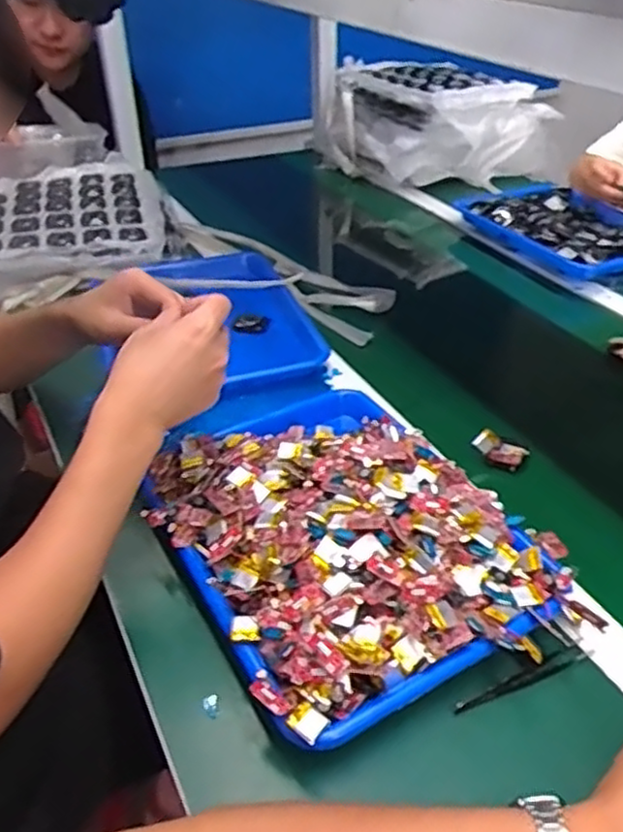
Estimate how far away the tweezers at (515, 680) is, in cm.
51.2
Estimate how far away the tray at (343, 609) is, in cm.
59.0
